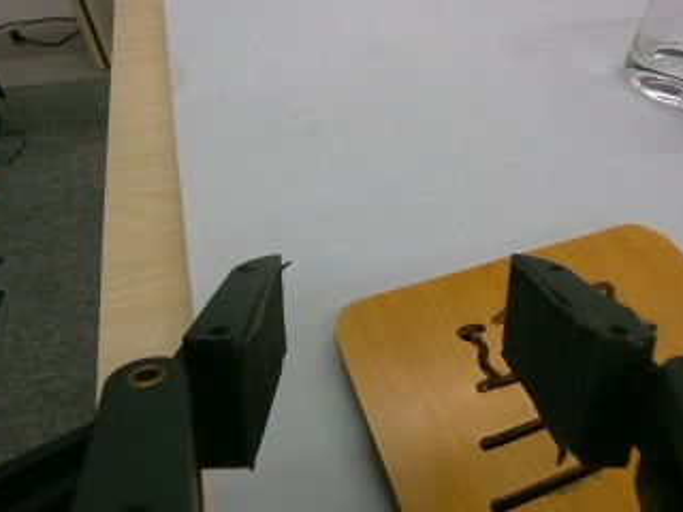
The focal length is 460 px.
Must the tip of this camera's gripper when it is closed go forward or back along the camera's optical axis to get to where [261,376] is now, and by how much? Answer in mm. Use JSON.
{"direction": "back", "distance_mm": 32}

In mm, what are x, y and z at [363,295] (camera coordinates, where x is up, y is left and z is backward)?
(-15, -9, -177)

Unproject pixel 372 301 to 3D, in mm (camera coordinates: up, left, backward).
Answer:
(-16, -11, -162)

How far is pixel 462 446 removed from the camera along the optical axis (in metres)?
0.131

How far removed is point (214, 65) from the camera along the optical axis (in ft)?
0.956

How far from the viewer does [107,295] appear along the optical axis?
20.0cm

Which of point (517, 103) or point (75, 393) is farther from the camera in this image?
point (75, 393)

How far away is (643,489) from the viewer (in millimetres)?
66

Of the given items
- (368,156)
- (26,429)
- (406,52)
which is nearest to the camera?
(368,156)

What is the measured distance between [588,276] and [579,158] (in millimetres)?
89

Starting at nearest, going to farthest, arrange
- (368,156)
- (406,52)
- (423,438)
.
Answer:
1. (423,438)
2. (368,156)
3. (406,52)

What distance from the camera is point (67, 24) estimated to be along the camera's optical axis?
179.7 cm

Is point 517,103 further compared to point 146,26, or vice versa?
point 146,26

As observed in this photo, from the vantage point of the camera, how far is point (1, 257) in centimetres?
103.9

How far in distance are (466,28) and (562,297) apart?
11.99 inches

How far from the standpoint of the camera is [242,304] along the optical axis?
0.266ft

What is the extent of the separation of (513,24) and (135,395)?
0.365 meters

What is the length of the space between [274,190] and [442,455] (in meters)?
0.135

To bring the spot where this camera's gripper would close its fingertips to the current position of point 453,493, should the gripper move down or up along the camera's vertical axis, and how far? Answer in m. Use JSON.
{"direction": "down", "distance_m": 0.056}

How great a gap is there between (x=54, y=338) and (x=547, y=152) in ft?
3.158

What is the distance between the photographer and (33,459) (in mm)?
62

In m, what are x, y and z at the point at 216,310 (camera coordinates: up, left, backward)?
(-0.009, 0.021, -0.079)

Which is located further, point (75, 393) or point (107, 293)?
point (75, 393)

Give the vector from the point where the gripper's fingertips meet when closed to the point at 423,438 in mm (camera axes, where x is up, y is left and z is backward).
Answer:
(-45, -10, -19)

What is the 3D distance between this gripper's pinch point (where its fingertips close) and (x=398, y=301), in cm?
5.0

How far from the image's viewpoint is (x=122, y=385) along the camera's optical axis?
0.066m
